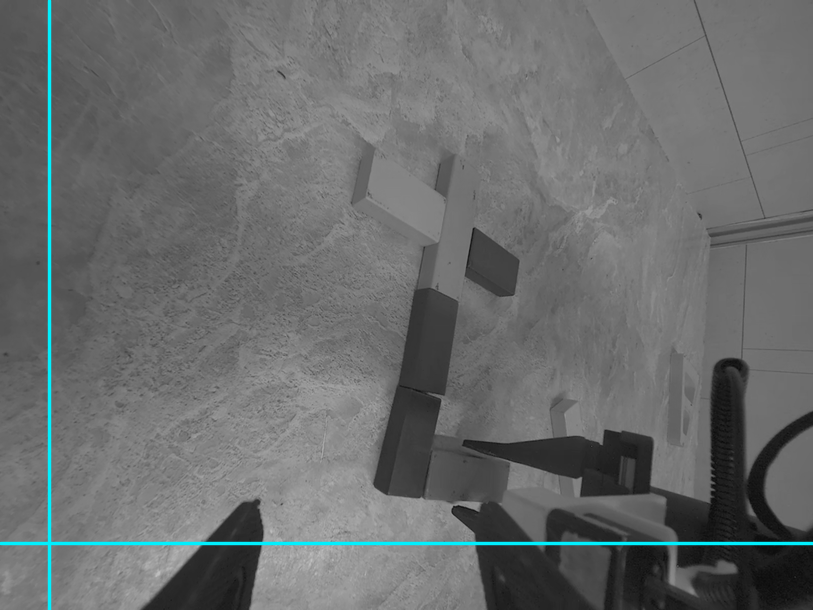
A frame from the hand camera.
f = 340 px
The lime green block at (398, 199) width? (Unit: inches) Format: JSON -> {"value_in": 1.3}
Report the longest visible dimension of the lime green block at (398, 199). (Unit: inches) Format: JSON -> {"value_in": 2.4}
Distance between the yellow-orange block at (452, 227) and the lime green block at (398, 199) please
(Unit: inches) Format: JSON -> {"value_in": 1.9}
